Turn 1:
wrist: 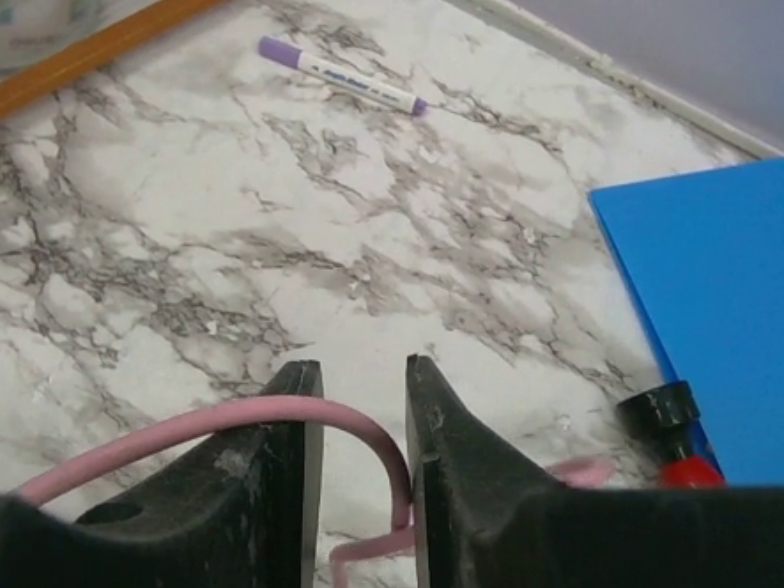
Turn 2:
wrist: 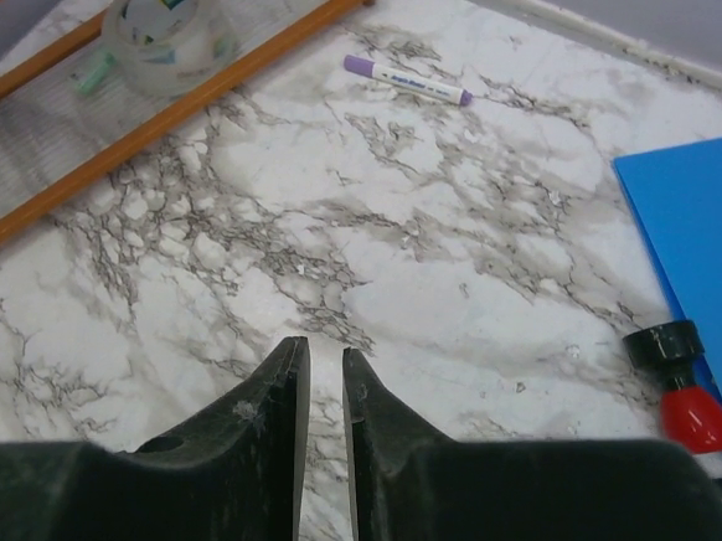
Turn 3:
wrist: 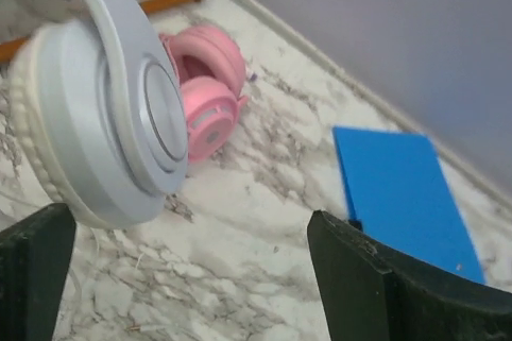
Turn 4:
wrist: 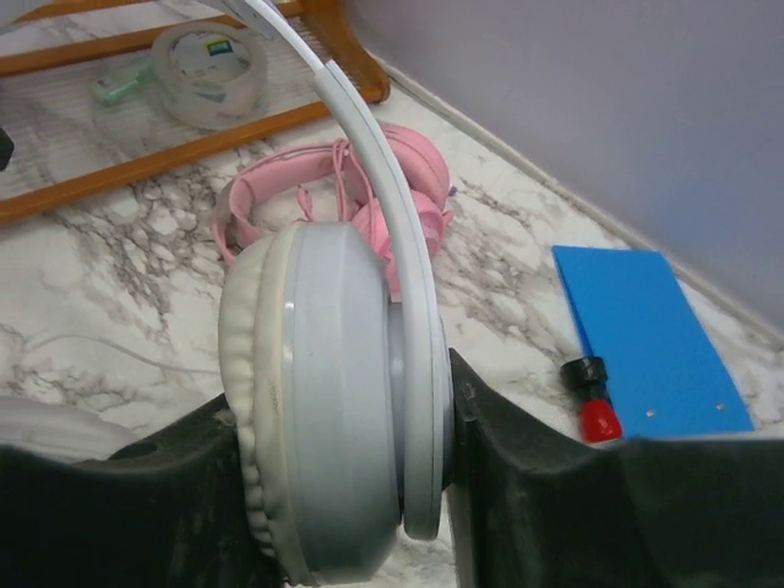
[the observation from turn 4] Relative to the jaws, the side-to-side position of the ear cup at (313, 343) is 0.4 inches to the left.
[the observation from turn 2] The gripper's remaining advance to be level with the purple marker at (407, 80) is 13.4 inches.
